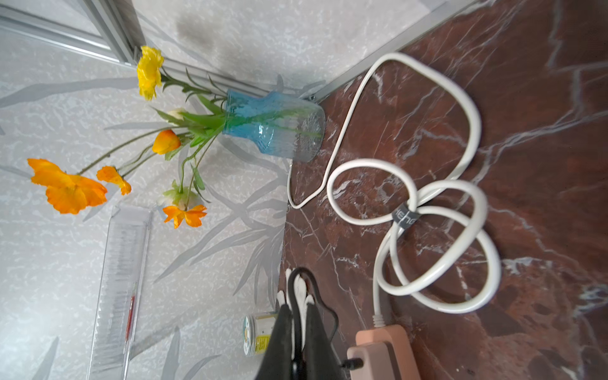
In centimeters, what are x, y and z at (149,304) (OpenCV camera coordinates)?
(-35.8, 25.8, 52.2)

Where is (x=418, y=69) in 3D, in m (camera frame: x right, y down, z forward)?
(0.143, -0.133, 0.250)

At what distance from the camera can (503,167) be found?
0.177 m

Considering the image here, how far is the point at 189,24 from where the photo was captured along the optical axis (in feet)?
1.183

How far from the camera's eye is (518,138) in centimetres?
17.0

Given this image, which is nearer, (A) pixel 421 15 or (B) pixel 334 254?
(A) pixel 421 15

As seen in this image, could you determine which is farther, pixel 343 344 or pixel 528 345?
pixel 343 344

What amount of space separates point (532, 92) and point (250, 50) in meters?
0.409

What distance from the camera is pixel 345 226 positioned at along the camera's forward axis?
0.354 metres

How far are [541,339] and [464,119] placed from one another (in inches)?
6.76

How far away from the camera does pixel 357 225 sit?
0.329 metres

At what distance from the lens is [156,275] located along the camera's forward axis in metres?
0.523

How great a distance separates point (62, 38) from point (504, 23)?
2.234 feet

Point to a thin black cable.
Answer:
(316, 289)

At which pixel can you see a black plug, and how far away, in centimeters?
[354,364], 21.3 centimeters

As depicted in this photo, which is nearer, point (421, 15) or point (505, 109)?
point (505, 109)

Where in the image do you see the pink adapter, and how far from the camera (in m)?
(375, 358), 0.222 m

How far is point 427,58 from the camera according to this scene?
24.8 cm

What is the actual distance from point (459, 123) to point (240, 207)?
50.5 centimetres

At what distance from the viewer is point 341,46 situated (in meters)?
0.362
